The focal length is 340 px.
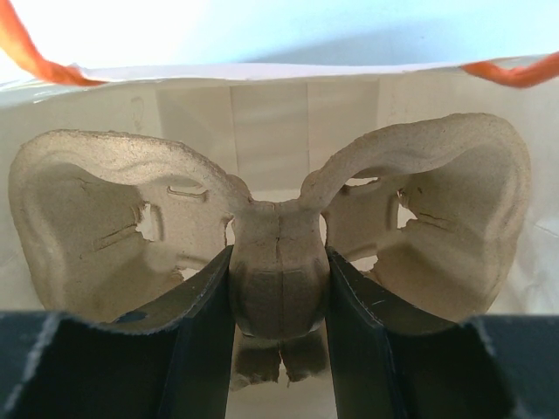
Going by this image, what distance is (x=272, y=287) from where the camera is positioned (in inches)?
4.24

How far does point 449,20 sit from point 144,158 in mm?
302

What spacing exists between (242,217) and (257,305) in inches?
1.12

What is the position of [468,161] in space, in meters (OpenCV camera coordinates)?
(0.071, -0.020, 0.129)

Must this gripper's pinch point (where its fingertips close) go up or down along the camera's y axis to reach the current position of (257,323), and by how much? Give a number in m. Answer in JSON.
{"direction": "down", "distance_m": 0.020}

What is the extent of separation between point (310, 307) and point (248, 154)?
0.559 feet

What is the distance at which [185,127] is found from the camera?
249mm

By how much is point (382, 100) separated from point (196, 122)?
13.2 centimetres

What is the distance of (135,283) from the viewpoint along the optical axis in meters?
0.162

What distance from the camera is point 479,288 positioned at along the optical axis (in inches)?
5.48

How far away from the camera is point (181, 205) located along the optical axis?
153mm

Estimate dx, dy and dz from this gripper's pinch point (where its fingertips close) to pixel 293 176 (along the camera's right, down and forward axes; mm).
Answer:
(9, -45, 118)

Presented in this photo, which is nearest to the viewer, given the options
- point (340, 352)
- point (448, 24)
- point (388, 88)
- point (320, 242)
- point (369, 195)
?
point (340, 352)

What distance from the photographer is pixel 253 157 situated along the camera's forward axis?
0.263 m

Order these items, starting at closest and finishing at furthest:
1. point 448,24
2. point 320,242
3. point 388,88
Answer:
point 320,242 < point 388,88 < point 448,24

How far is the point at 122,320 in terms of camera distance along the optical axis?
2.76 inches

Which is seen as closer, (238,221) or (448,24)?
(238,221)

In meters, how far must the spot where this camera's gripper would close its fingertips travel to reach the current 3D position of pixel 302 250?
0.040

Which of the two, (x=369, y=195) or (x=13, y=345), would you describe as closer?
(x=13, y=345)

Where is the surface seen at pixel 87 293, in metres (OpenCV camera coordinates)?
(-0.085, 0.035, 0.147)

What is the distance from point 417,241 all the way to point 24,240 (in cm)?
16.8

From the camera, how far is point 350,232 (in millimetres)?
156

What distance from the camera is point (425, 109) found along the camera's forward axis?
231 mm

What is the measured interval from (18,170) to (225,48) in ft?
0.722

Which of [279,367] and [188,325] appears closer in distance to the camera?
[188,325]

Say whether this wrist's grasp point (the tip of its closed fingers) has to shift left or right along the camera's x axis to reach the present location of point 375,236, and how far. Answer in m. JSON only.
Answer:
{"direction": "right", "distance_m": 0.045}

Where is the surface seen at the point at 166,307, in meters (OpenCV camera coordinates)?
(-0.028, 0.023, 0.080)
